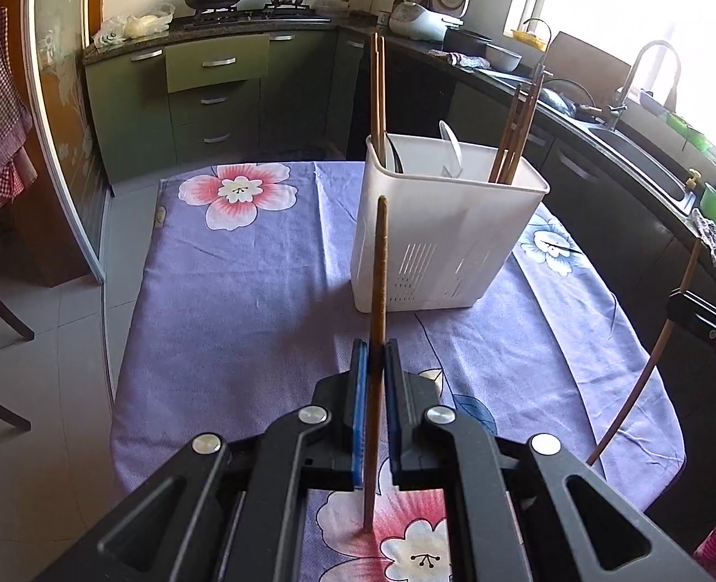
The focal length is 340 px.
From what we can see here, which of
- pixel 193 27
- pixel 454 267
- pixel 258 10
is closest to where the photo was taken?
pixel 454 267

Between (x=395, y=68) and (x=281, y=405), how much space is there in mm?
1311

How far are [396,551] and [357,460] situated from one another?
192 mm

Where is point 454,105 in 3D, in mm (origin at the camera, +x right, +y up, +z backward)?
(317, 608, -959)

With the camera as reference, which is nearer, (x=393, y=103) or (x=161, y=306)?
(x=161, y=306)

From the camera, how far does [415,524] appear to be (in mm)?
206

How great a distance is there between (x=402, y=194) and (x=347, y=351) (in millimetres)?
148

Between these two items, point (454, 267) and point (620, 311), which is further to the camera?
point (620, 311)

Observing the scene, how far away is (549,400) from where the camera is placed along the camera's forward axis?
0.930 feet

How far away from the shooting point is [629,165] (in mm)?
589

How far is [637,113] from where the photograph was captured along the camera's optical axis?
2.625 feet

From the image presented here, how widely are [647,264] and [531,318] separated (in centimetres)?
54.8

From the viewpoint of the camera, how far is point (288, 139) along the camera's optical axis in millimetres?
1745

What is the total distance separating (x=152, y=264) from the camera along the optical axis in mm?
325

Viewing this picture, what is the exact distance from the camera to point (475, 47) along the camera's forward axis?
1.005 metres

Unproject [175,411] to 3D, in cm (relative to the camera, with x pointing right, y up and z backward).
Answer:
(-15.0, -10.1, -23.4)

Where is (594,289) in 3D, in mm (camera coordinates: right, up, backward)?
(333, -4, -394)

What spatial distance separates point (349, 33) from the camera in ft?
4.152

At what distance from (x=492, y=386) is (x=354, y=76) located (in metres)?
1.554

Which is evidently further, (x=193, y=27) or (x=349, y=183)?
(x=193, y=27)

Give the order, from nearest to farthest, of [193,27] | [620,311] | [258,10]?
[620,311], [193,27], [258,10]

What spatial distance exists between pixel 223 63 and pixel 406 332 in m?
1.448

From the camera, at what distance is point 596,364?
12.44 inches
